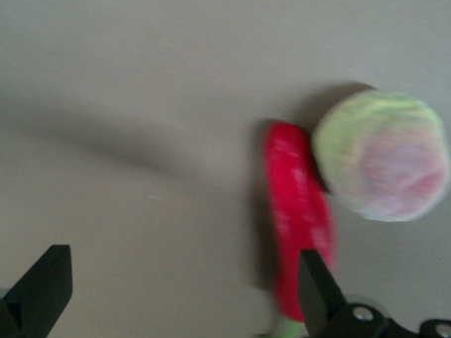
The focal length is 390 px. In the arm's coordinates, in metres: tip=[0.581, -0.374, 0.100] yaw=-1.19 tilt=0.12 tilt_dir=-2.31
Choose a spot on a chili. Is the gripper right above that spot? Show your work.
Chili: pixel (295, 220)
Going straight down, the gripper lands at: (186, 186)
Gap right in the image ≈ 0.070 m
Gap up in the image ≈ -0.017 m
Image right, in the arm's axes = (cos(yaw), sin(yaw)) = (cos(-1.19), sin(-1.19)) = (0.372, -0.928)
Image up, in the arm's axes = (-sin(yaw), cos(yaw)) = (0.928, 0.372)
Move = gap right * image right + gap up * image up = 0.070 * (0.372, -0.928) + (-0.017) * (0.928, 0.372) = (0.010, -0.071) m
New position = tip + move = (0.581, -0.374) + (0.010, -0.071) = (0.591, -0.445) m
Length of the move = sqrt(0.010^2 + (-0.071)^2) = 0.072 m
Lined up (within 0.02 m)? 0.072 >= 0.02, so no
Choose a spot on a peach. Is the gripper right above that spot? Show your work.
Peach: pixel (384, 153)
Going straight down, the gripper lands at: (186, 186)
Gap right in the image ≈ 0.106 m
Gap up in the image ≈ 0.036 m
Image right, in the arm's axes = (cos(yaw), sin(yaw)) = (cos(-1.19), sin(-1.19)) = (0.372, -0.928)
Image up, in the arm's axes = (-sin(yaw), cos(yaw)) = (0.928, 0.372)
Move = gap right * image right + gap up * image up = 0.106 * (0.372, -0.928) + 0.036 * (0.928, 0.372) = (0.073, -0.085) m
New position = tip + move = (0.581, -0.374) + (0.073, -0.085) = (0.654, -0.459) m
Length of the move = sqrt(0.073^2 + (-0.085)^2) = 0.112 m
Lined up (within 0.02 m)? 0.112 >= 0.02, so no
